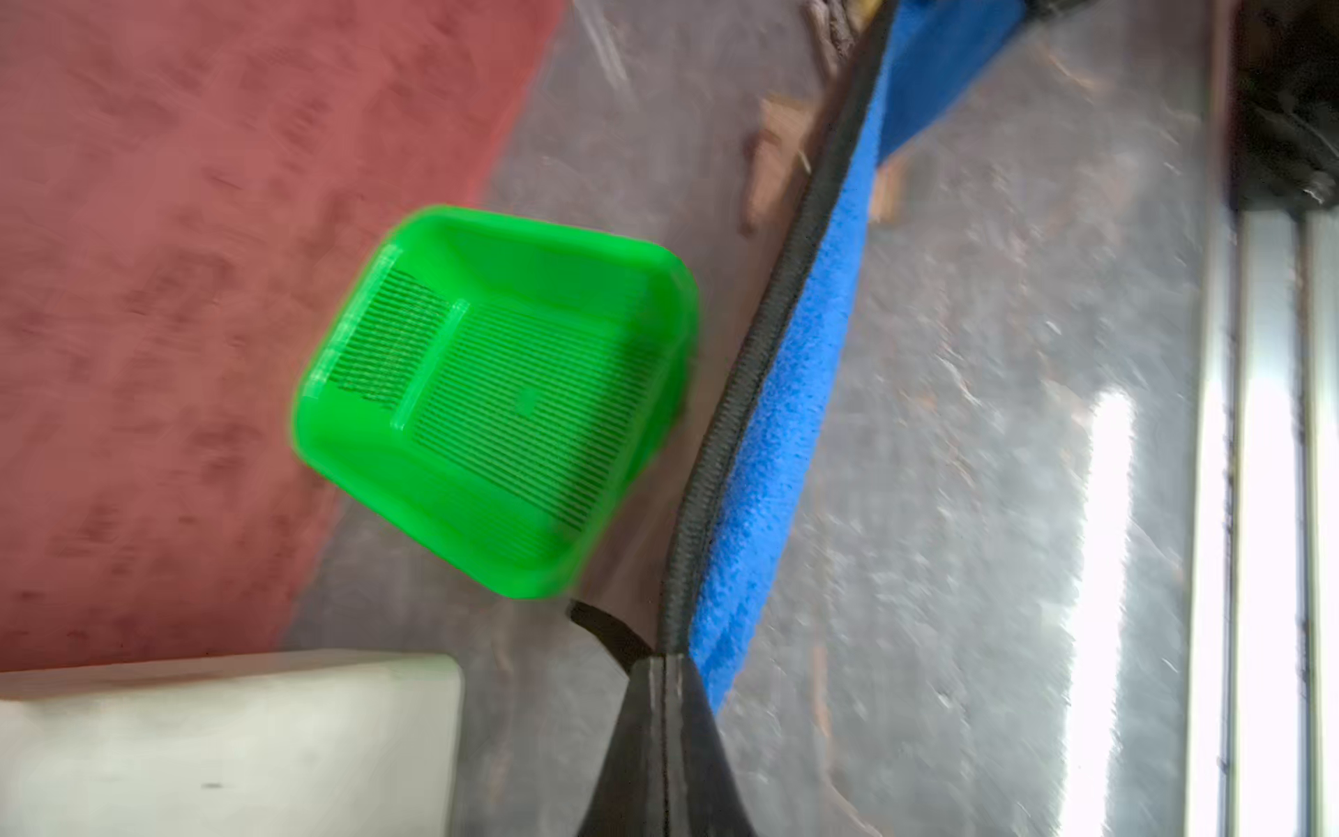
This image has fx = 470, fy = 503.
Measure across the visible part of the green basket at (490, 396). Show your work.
True size: about 27.0 cm
Edges: (402, 528), (594, 231)
Size in the image = sqrt((594 - 402)^2 + (528 - 231)^2) = 354 px
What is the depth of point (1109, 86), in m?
0.381
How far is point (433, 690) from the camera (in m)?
0.379
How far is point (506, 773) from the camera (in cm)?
36.8
